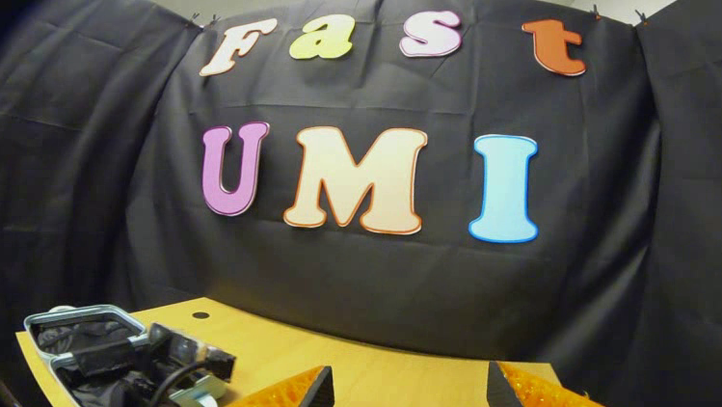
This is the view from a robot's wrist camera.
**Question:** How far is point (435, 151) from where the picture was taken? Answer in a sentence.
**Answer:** I'd estimate 773 mm.

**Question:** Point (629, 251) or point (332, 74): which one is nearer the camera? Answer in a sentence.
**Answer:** I'd say point (629, 251).

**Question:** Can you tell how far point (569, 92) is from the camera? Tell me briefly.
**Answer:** 693 mm or so.

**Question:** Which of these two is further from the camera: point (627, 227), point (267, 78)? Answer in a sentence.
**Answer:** The farther one is point (267, 78).

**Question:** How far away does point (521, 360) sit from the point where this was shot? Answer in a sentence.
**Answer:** The depth is 662 mm.

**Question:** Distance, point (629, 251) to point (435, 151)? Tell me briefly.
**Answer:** About 640 mm, straight-line.

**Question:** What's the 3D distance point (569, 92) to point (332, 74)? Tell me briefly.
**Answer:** Close to 713 mm.

